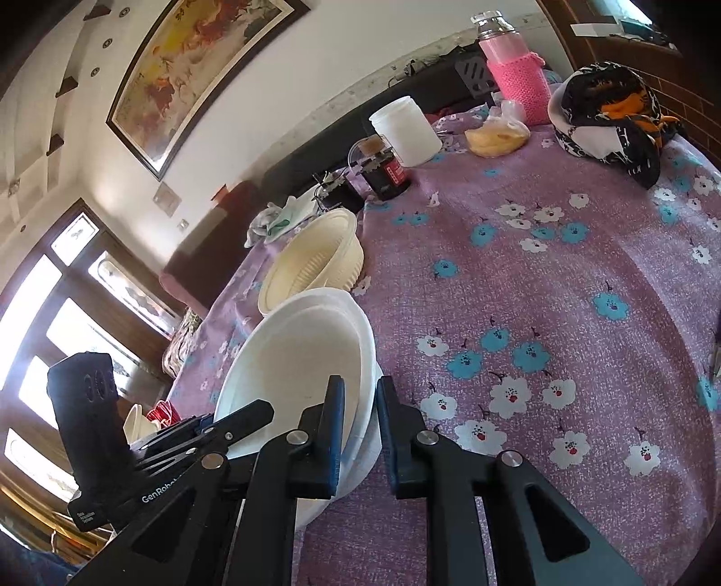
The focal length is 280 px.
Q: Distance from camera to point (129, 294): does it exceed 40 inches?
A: Yes.
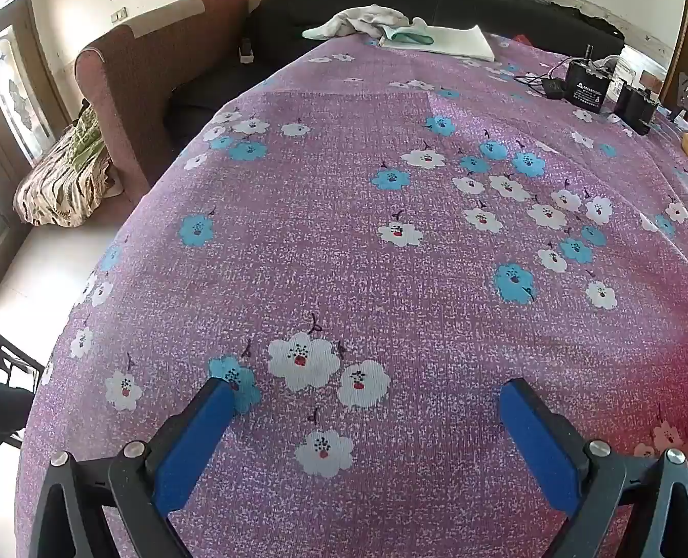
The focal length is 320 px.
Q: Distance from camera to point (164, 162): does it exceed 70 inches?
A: No.
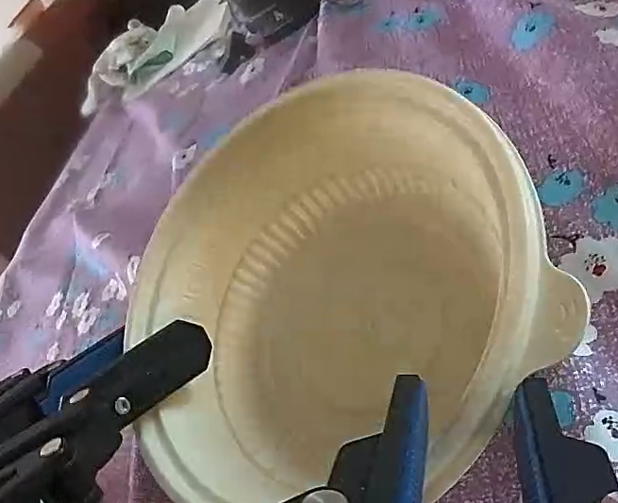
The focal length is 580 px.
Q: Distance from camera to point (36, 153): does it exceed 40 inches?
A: Yes.
